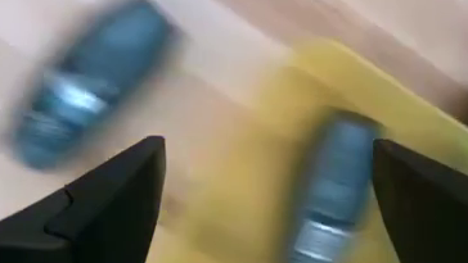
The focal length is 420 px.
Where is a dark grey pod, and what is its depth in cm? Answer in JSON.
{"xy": [113, 55], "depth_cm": 20.9}
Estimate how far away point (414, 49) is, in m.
0.256
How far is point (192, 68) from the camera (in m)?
0.244
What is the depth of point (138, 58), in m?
0.213
